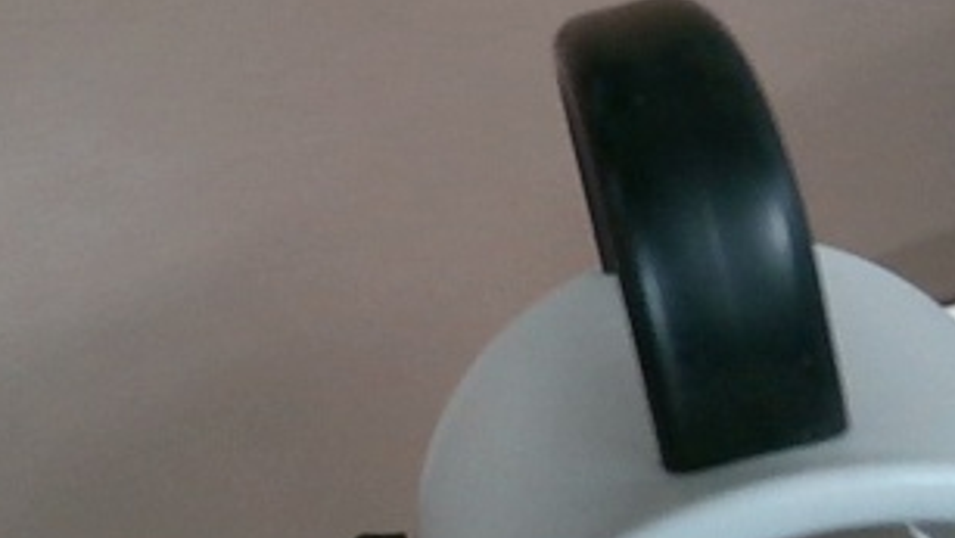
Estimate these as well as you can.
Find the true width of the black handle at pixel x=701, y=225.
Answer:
17 millimetres
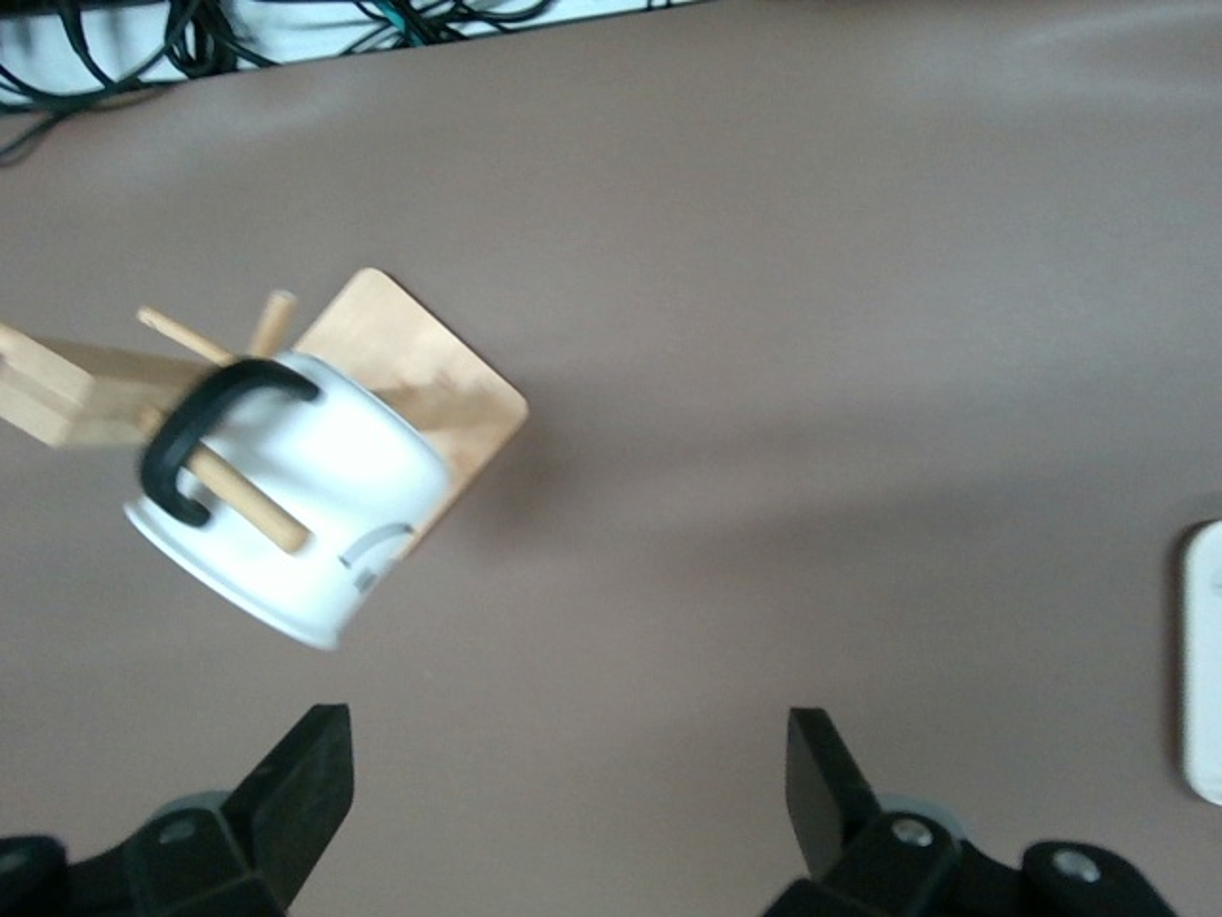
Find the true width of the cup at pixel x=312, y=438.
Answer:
96 millimetres
